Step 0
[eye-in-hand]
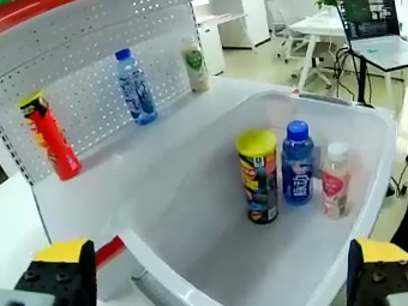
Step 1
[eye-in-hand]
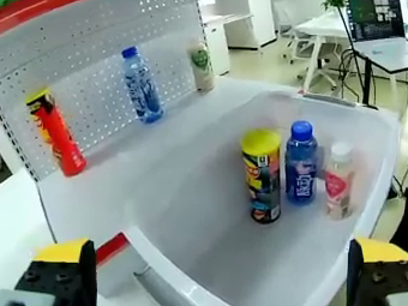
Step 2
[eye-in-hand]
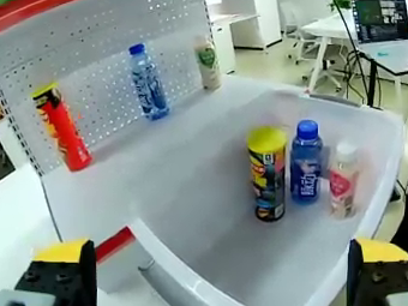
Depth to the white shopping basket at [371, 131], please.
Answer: 39.1 cm
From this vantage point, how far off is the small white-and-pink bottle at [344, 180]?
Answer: 41.6 cm
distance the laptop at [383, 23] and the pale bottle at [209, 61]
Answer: 78.4 cm
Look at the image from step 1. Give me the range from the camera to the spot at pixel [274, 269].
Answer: 43.8 cm
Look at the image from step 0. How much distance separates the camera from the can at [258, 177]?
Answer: 43.8 cm
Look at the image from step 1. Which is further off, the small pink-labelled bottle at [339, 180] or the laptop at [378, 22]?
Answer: the laptop
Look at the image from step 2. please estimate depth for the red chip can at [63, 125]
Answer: 49.5 cm
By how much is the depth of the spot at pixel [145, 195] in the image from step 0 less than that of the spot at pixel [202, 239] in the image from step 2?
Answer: 10.8 cm
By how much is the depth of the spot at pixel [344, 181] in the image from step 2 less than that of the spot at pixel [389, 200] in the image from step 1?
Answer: 79.4 cm
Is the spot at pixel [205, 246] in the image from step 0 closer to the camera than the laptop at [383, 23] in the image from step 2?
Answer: yes
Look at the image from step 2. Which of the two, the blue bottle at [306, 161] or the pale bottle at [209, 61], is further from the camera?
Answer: the pale bottle
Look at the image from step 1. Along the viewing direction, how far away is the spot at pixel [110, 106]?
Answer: 67.0 cm
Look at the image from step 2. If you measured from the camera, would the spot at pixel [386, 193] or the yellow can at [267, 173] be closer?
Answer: the spot at pixel [386, 193]
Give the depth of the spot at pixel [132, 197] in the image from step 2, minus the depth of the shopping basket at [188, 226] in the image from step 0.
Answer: -10.2 cm
